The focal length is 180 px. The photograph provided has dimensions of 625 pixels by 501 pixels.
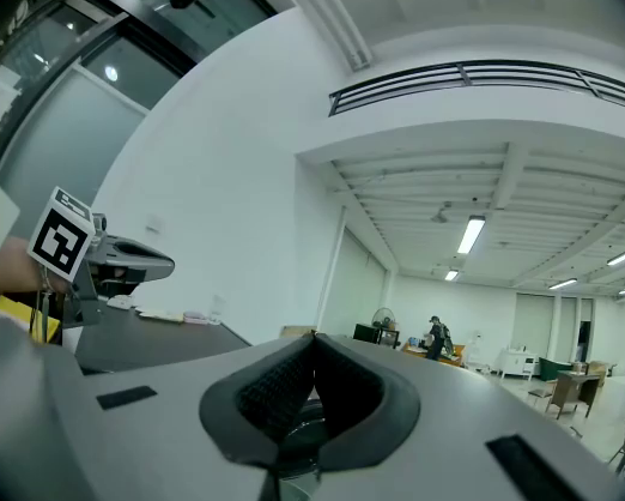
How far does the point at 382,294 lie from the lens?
5.239 meters

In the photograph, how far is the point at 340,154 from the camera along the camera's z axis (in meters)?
1.590

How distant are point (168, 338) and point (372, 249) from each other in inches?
162.17

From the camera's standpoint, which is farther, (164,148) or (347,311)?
(347,311)

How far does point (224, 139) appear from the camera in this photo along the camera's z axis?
1.131 m

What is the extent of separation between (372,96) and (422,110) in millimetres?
962

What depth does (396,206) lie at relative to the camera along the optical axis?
256.2 cm

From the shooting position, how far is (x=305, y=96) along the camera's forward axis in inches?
68.82

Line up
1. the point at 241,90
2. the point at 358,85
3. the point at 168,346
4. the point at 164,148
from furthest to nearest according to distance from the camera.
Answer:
the point at 358,85, the point at 241,90, the point at 164,148, the point at 168,346

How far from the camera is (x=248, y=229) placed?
4.618ft

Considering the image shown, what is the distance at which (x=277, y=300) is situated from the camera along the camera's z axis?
5.637ft

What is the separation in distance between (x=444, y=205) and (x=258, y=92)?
2605mm

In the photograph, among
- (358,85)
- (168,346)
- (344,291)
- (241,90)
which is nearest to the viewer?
(168,346)

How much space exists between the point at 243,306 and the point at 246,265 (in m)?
0.342

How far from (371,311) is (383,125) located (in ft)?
14.574

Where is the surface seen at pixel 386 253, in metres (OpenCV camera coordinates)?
(1.895, 0.080, 4.421)

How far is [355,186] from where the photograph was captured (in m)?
2.447

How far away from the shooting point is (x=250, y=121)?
1273 mm

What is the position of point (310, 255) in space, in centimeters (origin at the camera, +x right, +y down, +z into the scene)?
(-2.2, 6.3, 210.1)

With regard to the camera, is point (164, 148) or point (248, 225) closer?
point (164, 148)

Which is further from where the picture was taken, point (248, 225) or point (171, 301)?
point (248, 225)

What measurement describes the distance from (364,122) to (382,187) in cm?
108.8

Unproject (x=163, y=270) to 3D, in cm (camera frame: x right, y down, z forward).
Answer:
(-20.0, 2.7, 20.2)
